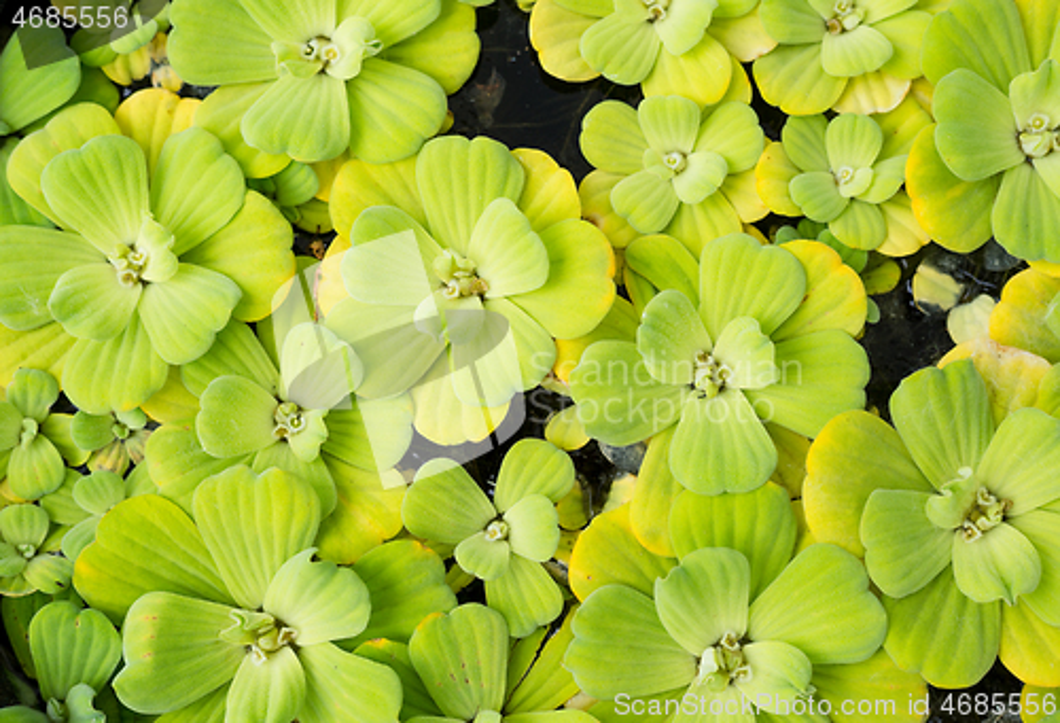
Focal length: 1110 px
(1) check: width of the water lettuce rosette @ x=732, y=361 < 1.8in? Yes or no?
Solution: no
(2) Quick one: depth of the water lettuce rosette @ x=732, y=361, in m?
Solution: Around 0.411m.
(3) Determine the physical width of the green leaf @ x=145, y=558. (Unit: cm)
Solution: It's about 4.7cm across.
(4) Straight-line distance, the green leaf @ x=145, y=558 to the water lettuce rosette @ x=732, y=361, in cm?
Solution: About 22.7cm, straight-line.
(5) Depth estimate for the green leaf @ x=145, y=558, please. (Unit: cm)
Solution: It's about 40.3cm away.
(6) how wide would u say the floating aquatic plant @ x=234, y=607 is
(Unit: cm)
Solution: Looks like 12.4cm.
